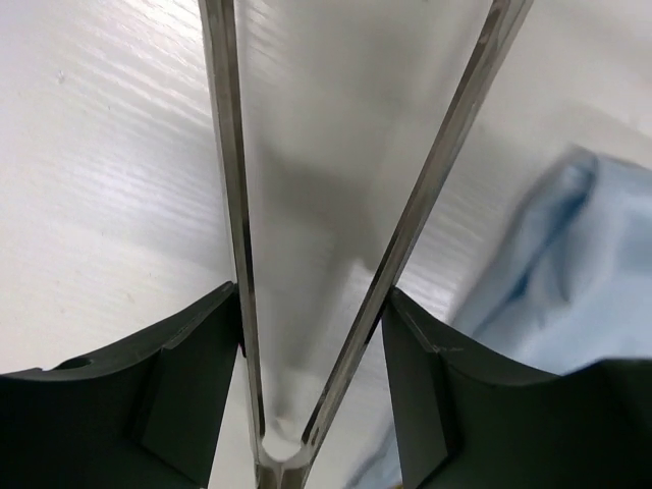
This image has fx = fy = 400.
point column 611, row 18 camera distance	11.7 centimetres.
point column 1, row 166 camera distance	13.2 centimetres.
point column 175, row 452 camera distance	8.7 centimetres.
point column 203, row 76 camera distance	12.1 centimetres.
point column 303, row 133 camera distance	13.0 centimetres.
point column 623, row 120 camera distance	13.1 centimetres.
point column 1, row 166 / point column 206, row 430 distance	11.0 centimetres.
